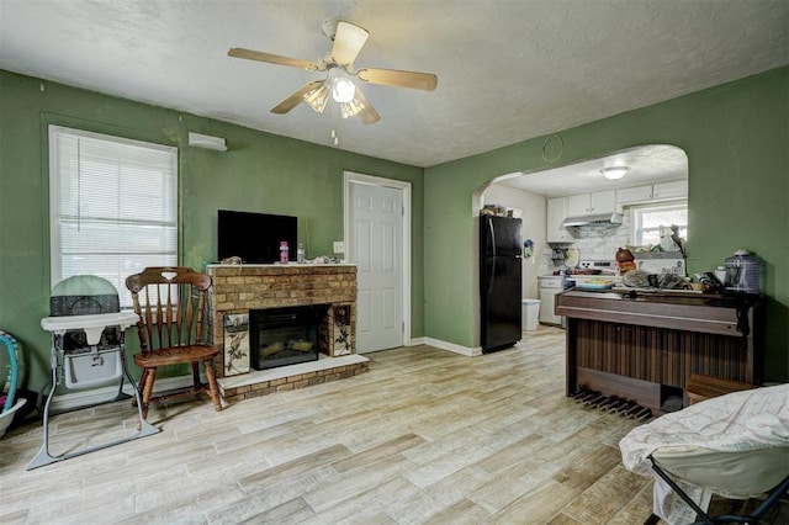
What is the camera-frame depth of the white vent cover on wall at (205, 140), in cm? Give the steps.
Edge pixels: (188, 138), (227, 146)
True size parallel to the image plane ≈ 37.1 cm
Size in pixels = √((227 − 188)² + (146 − 138)²) = 40 px
Focal length ≈ 360 px
Distance from the camera = focal length × true size / size in pixels = 360 × 37.1 / 40 = 333.9 cm
